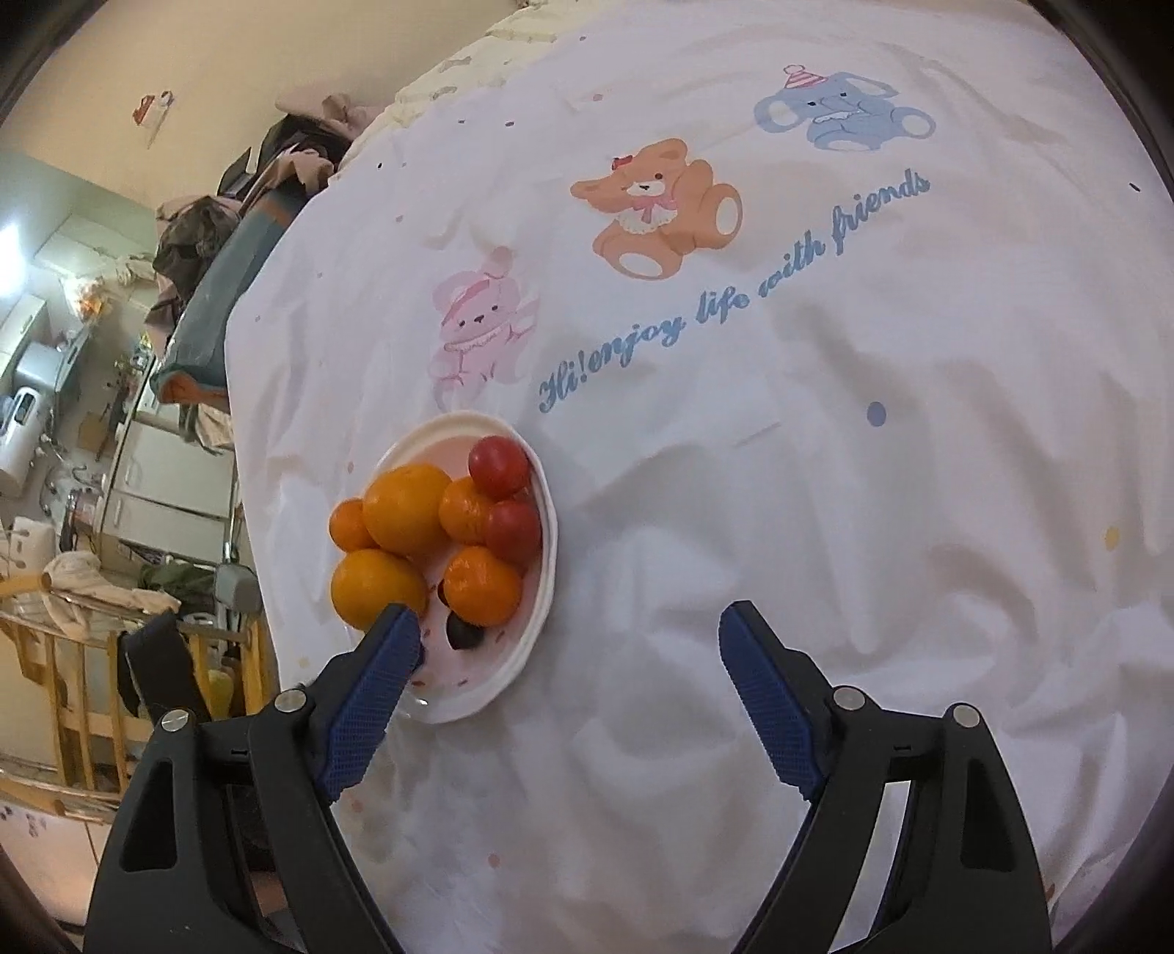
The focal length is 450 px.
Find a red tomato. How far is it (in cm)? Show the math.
Pixel: (499, 465)
Edges: (480, 439), (516, 493)
Apparent size = sqrt((516 - 480)^2 + (493 - 439)^2) = 65 px
Real size: about 3.5 cm
Depth = focal length * real size / apparent size = 450 * 3.5 / 65 = 24.2 cm
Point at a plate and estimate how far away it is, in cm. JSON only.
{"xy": [454, 684], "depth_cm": 24.8}
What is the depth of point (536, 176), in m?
0.332
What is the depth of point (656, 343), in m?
0.224
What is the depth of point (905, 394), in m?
0.144
